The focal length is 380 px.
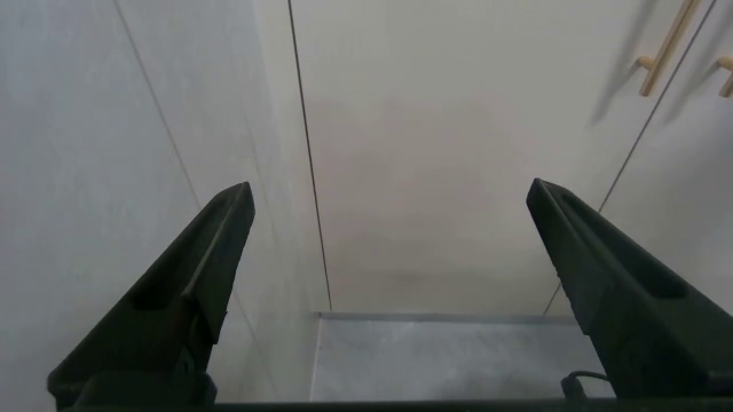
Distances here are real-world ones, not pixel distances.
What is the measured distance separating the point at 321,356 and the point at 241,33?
0.585 meters

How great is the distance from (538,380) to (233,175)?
67.5 centimetres

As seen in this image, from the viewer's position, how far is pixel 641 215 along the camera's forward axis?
20.56 inches

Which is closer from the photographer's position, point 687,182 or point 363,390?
point 687,182

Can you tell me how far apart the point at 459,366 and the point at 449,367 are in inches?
0.80

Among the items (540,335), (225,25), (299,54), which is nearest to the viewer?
(225,25)

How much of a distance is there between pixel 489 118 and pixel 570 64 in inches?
3.68

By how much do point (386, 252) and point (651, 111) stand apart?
37.8 centimetres

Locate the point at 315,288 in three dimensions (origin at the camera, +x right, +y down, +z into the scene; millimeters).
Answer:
(-87, 137, 652)

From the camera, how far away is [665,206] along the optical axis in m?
0.510

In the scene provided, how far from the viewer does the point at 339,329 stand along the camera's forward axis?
74.1cm

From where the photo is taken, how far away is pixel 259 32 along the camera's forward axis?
34.8 cm

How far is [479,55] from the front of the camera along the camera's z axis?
36.8cm

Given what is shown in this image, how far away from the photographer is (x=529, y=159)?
0.457 meters

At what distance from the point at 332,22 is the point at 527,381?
685 mm

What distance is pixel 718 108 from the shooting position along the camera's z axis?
1.339ft

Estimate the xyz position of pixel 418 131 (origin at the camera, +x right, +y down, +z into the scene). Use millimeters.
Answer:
(62, -93, 429)

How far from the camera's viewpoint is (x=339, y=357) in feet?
2.309

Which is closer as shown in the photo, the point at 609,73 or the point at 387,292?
the point at 609,73

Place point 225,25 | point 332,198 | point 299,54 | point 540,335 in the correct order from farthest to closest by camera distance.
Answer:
point 540,335 > point 332,198 > point 299,54 > point 225,25

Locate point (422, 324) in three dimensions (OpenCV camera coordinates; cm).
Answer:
(11.6, 23.2, 75.7)

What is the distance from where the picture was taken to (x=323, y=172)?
1.548 feet
